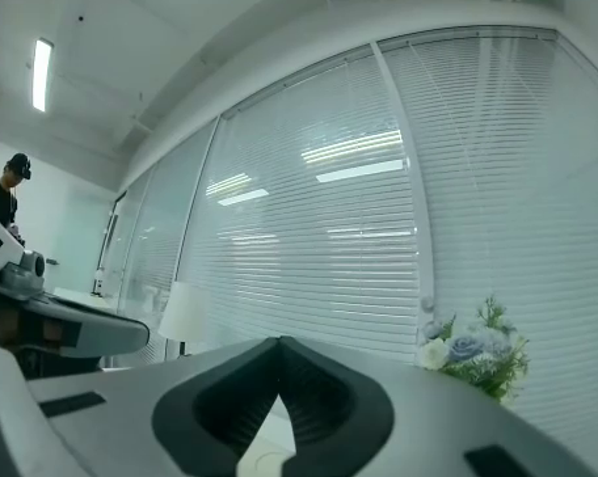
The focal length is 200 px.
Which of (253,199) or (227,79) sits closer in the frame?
(253,199)

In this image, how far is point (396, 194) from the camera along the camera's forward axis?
1.820ft

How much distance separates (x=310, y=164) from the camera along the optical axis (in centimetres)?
74.8

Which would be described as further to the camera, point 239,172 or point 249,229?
point 239,172

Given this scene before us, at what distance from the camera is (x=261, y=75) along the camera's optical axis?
118.6 centimetres

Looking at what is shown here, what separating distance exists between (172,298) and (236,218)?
1.482 ft

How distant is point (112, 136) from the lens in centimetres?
260.7

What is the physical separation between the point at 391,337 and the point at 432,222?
31.7 cm

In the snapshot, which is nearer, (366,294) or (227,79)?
(366,294)

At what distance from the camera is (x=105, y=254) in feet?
7.239

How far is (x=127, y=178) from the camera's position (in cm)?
260.2

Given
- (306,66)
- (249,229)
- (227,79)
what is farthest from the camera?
(227,79)

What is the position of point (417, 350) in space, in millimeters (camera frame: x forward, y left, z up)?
(410, -291, -268)

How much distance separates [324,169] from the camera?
2.320 feet

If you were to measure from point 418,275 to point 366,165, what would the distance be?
0.381m

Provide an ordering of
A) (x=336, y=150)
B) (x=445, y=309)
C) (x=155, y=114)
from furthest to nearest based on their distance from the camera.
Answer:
(x=155, y=114) → (x=336, y=150) → (x=445, y=309)

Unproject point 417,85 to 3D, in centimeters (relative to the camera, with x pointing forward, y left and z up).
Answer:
(60.6, -47.9, 58.9)

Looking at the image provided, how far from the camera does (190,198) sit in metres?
1.130

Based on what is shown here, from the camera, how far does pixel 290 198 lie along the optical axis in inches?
29.40

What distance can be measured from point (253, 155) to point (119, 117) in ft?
11.435

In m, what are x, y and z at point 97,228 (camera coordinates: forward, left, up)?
(2.417, 3.455, 0.164)

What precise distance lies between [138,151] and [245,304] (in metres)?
3.885

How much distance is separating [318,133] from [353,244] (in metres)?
0.508
